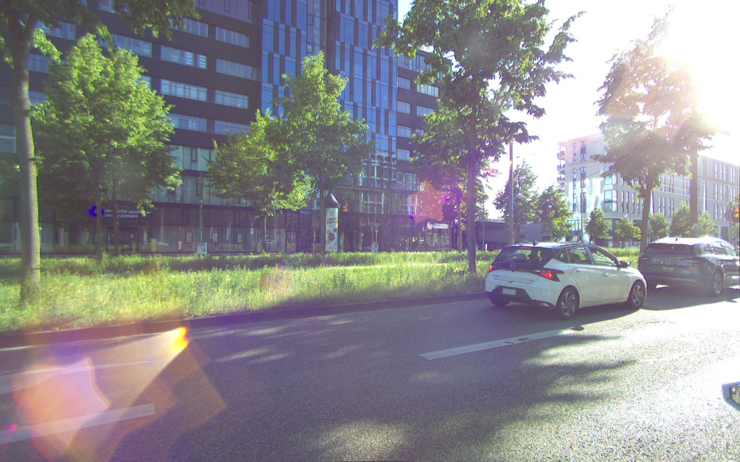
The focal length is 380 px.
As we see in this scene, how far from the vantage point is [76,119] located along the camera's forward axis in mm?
14232

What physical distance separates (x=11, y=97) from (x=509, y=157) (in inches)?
1096

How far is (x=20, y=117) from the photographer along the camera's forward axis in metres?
6.04

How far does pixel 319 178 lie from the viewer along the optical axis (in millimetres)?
20565

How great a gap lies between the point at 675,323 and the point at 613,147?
33.8 feet

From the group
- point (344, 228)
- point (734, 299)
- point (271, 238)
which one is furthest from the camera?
point (344, 228)

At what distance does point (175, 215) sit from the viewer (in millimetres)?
39450

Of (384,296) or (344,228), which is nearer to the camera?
(384,296)

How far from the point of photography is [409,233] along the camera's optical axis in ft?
181

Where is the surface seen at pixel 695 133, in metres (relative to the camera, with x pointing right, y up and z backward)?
(13.40, 4.03, -15.75)

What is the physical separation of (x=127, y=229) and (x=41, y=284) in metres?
39.9

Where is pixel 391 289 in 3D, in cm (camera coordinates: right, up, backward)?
(41, -122, -859)

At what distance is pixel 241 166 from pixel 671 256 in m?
27.9

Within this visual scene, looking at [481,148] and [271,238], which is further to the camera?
[271,238]

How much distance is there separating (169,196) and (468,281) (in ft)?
125

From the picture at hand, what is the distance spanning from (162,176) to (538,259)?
25.5 meters

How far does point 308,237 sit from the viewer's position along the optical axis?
46.8 metres

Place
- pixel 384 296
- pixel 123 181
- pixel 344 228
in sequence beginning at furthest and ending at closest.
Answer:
pixel 344 228 > pixel 123 181 > pixel 384 296

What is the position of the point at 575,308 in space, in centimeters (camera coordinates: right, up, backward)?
(426, -150, -800)

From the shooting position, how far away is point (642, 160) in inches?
571

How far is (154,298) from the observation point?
22.0 feet

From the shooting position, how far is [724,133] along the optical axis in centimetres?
1553

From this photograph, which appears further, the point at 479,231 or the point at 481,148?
the point at 479,231
